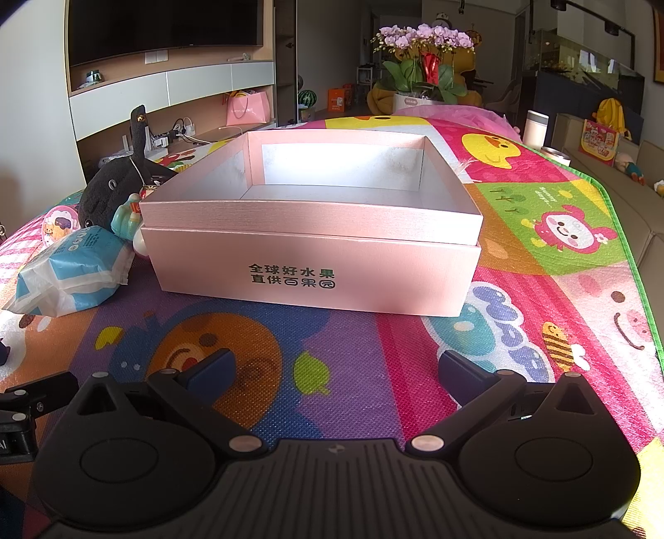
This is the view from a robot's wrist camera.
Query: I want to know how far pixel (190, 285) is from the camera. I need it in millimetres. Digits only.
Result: 188
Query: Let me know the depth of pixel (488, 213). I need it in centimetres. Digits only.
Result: 34.0
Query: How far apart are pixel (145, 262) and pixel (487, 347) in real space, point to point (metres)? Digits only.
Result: 0.263
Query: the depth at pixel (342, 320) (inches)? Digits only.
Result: 7.1
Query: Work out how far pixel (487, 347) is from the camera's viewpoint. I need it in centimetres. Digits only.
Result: 16.6
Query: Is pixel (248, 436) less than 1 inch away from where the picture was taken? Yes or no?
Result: No
